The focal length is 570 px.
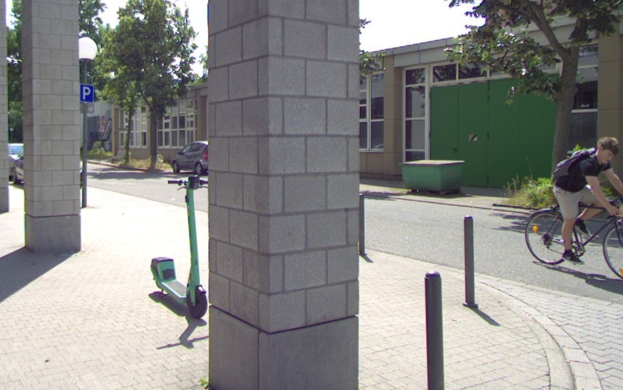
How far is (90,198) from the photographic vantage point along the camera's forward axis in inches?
590

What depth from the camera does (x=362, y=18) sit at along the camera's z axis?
3308 millimetres

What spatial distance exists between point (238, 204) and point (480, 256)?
622cm

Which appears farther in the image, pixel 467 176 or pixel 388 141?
pixel 388 141

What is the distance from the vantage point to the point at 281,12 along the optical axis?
2.96 m

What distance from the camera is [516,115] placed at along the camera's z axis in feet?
63.7

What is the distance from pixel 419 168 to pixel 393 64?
583cm

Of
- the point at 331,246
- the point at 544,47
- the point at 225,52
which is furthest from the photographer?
the point at 544,47

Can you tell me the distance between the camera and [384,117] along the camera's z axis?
23.4 m

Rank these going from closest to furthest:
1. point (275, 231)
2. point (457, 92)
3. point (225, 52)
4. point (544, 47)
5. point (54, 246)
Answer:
point (225, 52), point (54, 246), point (275, 231), point (544, 47), point (457, 92)

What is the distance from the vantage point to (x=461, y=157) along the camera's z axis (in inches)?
827

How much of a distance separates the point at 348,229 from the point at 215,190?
25.4 ft

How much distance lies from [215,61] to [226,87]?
0.67 ft

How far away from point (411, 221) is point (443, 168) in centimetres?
605

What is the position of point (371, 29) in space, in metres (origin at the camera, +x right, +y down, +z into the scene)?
(0.32, -0.87, 3.18)

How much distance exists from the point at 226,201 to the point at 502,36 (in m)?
14.2

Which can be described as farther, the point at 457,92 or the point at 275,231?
the point at 457,92

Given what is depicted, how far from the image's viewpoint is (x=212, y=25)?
3.30m

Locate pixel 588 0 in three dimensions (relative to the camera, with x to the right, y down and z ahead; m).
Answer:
(5.84, -4.03, 13.25)

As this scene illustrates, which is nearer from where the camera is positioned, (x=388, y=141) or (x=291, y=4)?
(x=291, y=4)

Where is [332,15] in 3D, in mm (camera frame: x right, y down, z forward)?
(115, -956, 3189)

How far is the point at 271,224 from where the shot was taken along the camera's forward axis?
11.5m

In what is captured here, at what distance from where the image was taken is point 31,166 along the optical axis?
7195 mm
